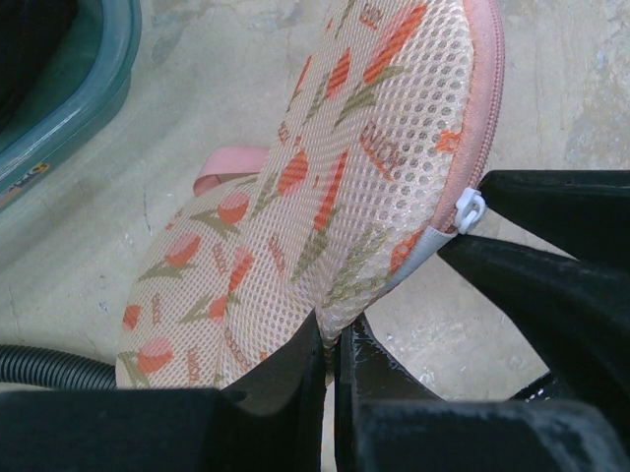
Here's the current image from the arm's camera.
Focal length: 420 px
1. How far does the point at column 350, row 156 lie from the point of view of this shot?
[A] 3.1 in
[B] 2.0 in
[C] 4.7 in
C
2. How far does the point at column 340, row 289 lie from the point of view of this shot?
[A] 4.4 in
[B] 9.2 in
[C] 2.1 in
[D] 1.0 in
A
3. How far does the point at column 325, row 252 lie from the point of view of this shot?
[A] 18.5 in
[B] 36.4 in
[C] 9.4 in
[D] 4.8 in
D
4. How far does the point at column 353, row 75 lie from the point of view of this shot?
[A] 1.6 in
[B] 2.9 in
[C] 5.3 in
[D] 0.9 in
C
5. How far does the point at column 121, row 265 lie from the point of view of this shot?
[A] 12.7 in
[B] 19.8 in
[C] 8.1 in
A
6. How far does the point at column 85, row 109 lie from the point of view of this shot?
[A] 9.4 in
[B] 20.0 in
A
